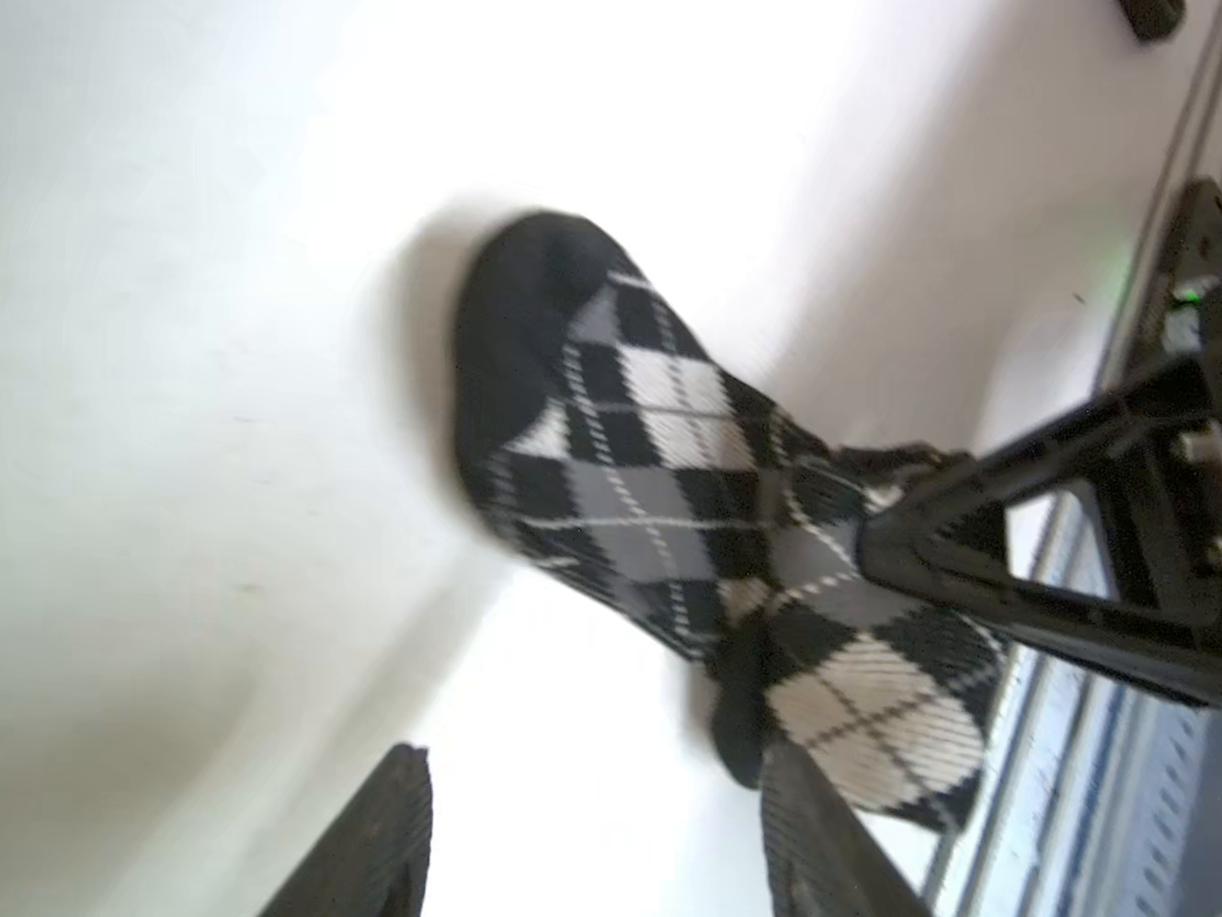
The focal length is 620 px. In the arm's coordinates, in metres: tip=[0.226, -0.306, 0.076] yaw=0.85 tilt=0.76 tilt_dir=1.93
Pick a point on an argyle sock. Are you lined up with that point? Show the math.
Argyle sock: pixel (646, 479)
Going straight down, the gripper lands at: (488, 702)
Error right in the image ≈ 0.037 m
Error up in the image ≈ 0.051 m
Image right, in the arm's axes = (cos(yaw), sin(yaw)) = (cos(0.85), sin(0.85)) = (0.660, 0.751)
Image up, in the arm's axes = (-sin(yaw), cos(yaw)) = (-0.751, 0.660)
Move = error right * image right + error up * image up = 0.037 * (0.660, 0.751) + 0.051 * (-0.751, 0.660) = (-0.014, 0.061) m
New position = tip + move = (0.226, -0.306) + (-0.014, 0.061) = (0.212, -0.245) m
Distance to move = sqrt((-0.014)^2 + 0.061^2) = 0.063 m
Lined up (within 0.02 m)? 0.063 >= 0.02, so no
